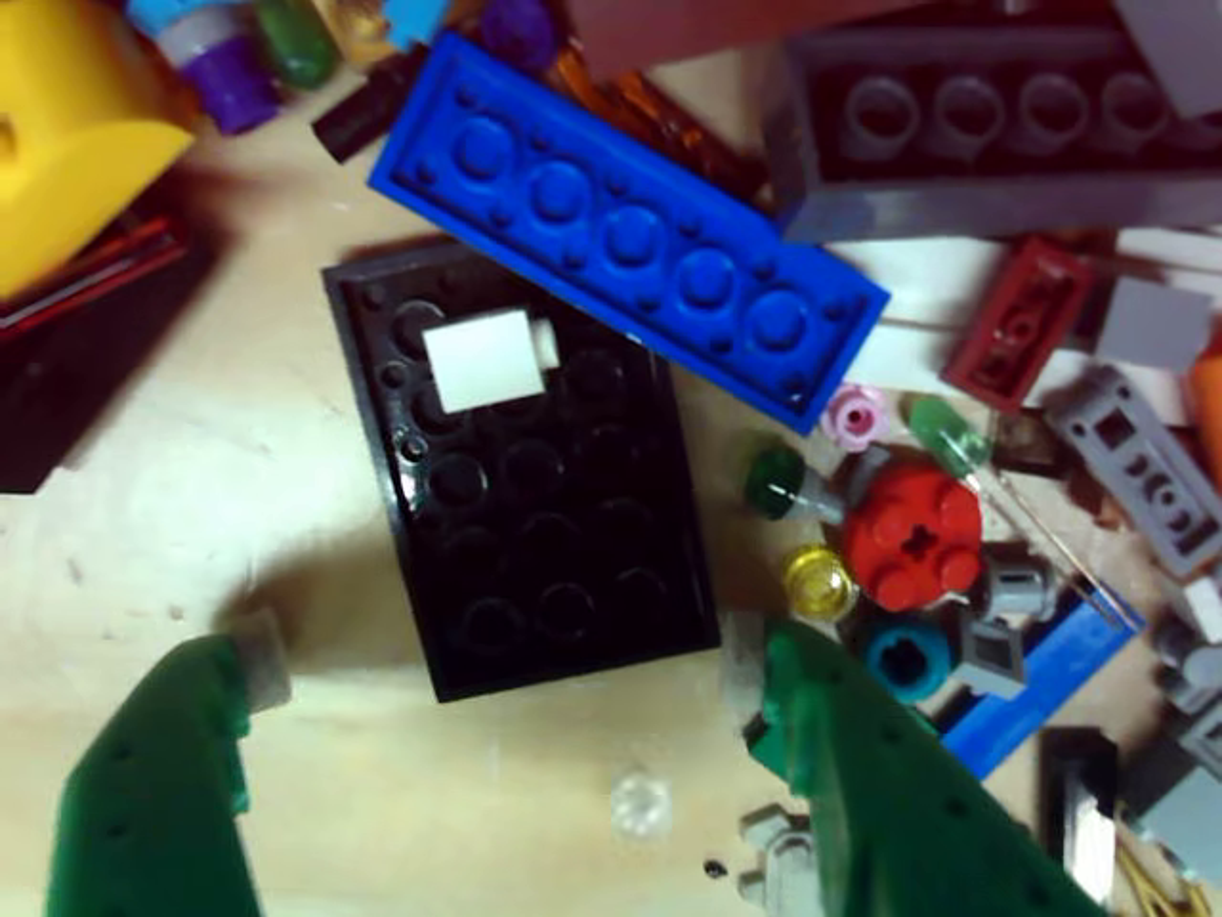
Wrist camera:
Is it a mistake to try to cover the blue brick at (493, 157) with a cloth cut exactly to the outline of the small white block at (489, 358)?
yes
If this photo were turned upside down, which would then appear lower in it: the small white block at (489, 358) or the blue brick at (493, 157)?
the blue brick
